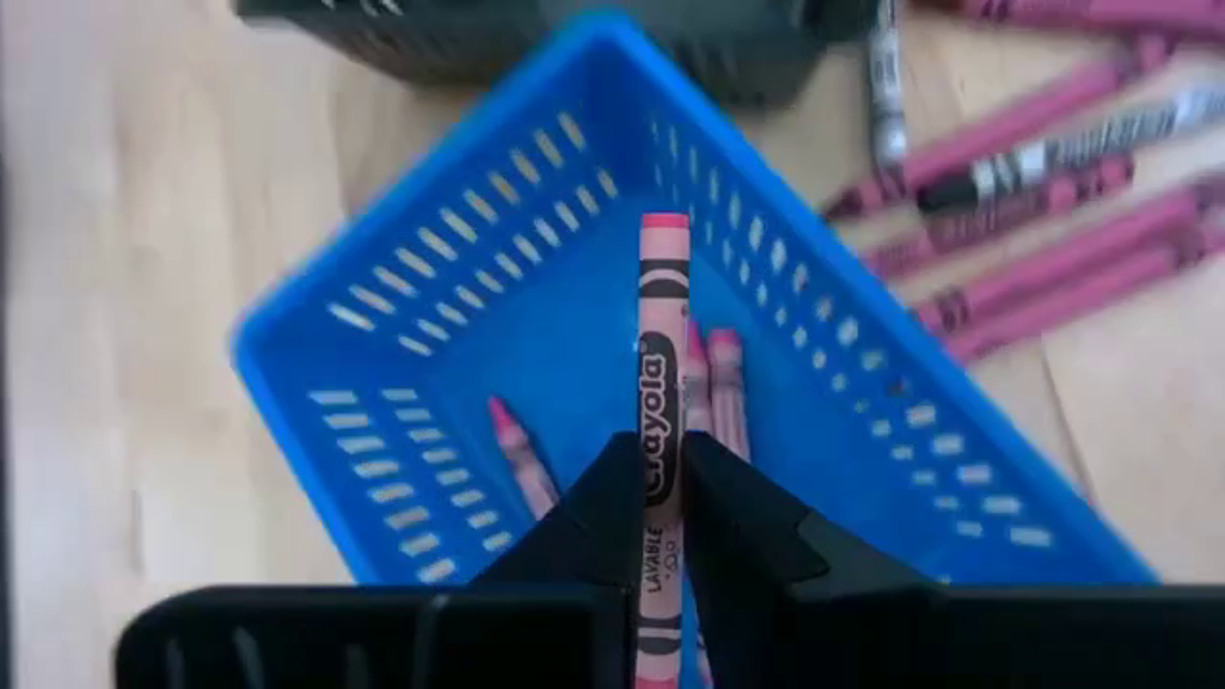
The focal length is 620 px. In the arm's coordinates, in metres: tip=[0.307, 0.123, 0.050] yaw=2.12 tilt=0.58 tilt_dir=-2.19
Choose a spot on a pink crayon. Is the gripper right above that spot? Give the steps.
Pink crayon: at (659, 364)
Spot straight below the gripper: (706, 455)
Gap right in the picture ≈ -0.001 m
Gap up in the picture ≈ 0.014 m
Picture right, in the arm's axes = (cos(yaw), sin(yaw)) = (cos(2.12), sin(2.12)) = (-0.522, 0.853)
Picture up, in the arm's axes = (-sin(yaw), cos(yaw)) = (-0.853, -0.522)
Move = gap right * picture right + gap up * picture up = -0.001 * (-0.522, 0.853) + 0.014 * (-0.853, -0.522) = (-0.011, -0.008) m
New position = tip + move = (0.307, 0.123) + (-0.011, -0.008) = (0.296, 0.115) m
Distance to move = sqrt((-0.011)^2 + (-0.008)^2) = 0.014 m
Lined up (within 0.02 m)? 0.014 < 0.02, so yes
